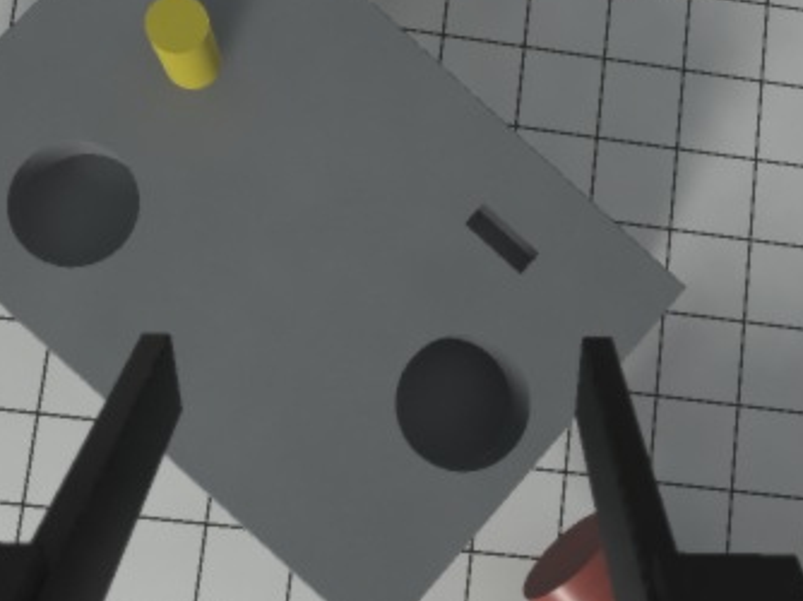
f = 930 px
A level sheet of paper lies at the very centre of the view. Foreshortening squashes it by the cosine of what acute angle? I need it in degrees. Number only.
7
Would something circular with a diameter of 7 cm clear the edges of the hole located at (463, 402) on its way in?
no
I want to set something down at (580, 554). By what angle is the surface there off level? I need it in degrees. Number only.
89
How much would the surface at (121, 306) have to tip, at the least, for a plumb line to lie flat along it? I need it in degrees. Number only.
90
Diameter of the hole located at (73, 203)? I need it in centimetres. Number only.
3
